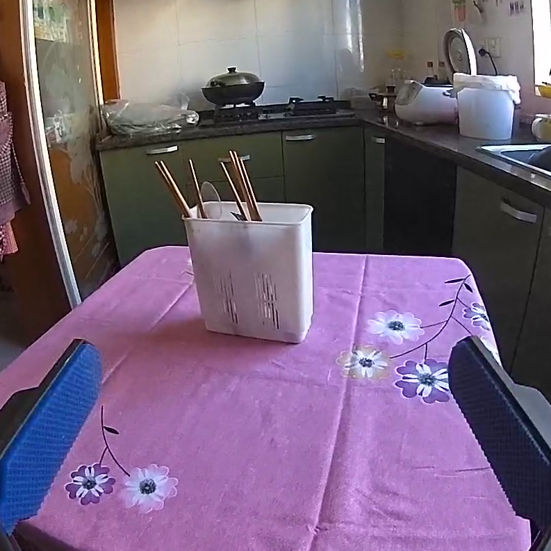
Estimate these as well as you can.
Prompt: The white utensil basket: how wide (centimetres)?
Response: 14.3 cm.

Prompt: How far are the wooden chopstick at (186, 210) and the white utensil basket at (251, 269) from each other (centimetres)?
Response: 10.5 cm.

